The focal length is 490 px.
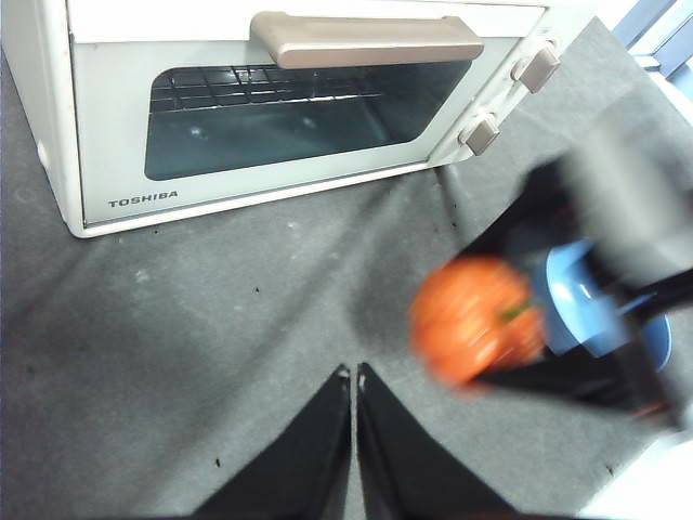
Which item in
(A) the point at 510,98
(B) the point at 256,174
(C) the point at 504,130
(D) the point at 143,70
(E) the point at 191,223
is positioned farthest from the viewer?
(C) the point at 504,130

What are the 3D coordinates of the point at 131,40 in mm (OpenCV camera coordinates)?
(-95, -94, 210)

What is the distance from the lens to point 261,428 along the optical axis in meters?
0.33

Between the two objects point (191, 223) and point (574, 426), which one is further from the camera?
point (574, 426)

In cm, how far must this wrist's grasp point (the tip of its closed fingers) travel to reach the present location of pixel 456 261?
18.4

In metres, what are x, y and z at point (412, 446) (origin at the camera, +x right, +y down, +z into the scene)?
(0.009, 0.030, 0.080)

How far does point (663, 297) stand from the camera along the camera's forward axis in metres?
0.23

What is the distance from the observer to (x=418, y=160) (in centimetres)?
48.6

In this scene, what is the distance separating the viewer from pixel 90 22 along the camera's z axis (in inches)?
7.63

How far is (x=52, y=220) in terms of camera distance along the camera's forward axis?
339mm

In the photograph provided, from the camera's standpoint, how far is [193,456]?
11.86 inches

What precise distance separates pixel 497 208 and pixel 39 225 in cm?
42.4

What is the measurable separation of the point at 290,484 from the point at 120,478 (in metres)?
0.26

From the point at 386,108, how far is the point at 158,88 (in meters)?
0.26

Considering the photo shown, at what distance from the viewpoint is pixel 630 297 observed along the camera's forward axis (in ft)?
0.75

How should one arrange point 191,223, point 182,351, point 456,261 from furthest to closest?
point 191,223
point 182,351
point 456,261

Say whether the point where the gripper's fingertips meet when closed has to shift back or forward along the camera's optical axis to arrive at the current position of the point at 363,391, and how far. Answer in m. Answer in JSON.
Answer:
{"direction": "back", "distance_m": 0.031}

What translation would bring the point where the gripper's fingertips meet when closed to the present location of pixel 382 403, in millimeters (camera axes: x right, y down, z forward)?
(6, 1, -38)

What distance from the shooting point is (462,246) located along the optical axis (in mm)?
488

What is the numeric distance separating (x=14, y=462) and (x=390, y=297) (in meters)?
0.28

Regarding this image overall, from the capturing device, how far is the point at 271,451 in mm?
80

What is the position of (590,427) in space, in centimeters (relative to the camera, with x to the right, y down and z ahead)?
(20.8, 14.7, 43.6)

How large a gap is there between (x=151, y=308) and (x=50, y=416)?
8.6 cm

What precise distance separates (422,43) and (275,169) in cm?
14.1

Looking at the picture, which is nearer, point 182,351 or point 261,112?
point 182,351

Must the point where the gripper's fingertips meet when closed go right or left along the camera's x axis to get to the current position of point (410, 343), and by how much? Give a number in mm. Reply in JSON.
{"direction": "right", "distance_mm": 47}

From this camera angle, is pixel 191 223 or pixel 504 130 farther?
pixel 504 130
